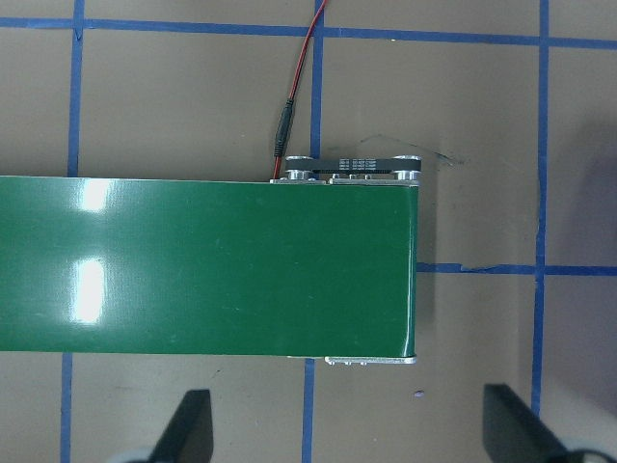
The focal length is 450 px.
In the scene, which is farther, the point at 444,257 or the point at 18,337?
the point at 444,257

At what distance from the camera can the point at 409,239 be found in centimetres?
39.0

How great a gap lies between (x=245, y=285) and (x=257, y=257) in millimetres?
26

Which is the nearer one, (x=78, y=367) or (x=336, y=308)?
(x=336, y=308)

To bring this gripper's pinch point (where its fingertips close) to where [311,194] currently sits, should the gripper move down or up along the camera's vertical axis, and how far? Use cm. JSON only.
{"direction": "up", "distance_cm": 9.0}

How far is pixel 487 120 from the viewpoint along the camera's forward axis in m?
0.459

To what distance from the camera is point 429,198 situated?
18.00 inches

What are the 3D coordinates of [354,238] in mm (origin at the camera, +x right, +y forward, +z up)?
(35, 388, -9)

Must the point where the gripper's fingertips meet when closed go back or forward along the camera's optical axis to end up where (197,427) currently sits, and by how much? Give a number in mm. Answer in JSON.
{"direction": "back", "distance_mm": 34}

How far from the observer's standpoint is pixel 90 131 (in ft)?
1.454

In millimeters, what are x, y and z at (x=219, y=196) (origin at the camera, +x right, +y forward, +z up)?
(-82, 382, 28)

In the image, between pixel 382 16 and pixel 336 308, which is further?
pixel 382 16

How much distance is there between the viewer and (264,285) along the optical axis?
38.5 centimetres

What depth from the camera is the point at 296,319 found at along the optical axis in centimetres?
38.6

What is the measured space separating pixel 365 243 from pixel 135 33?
31.1cm

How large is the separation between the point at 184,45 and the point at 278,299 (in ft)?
0.889

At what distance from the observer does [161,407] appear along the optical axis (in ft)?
1.470

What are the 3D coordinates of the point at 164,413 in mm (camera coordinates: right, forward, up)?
(-151, 448, -186)

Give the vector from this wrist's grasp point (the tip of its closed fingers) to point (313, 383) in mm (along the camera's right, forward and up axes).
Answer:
(-11, 294, -97)

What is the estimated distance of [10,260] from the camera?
0.376m

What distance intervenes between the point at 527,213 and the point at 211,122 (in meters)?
0.337

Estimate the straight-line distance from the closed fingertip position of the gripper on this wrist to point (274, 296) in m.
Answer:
0.230

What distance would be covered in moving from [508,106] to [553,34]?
0.295 ft

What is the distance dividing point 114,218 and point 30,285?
0.090m

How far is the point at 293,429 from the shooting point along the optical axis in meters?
0.453
